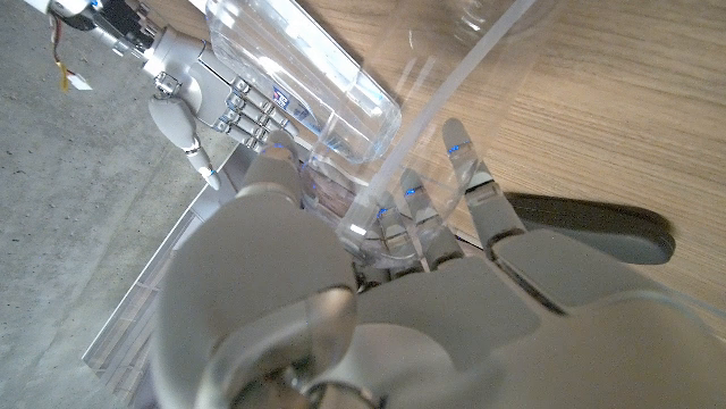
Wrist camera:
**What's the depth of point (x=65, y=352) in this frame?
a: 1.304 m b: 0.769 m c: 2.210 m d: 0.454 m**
b

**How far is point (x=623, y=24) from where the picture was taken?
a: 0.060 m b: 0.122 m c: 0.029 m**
b

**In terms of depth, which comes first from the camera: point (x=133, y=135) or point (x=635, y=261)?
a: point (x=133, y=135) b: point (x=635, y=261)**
b

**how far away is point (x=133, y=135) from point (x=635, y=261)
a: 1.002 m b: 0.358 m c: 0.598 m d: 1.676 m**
a

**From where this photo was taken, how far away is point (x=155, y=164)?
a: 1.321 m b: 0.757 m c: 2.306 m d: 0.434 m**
b

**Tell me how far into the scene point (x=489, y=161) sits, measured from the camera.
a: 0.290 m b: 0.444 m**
a

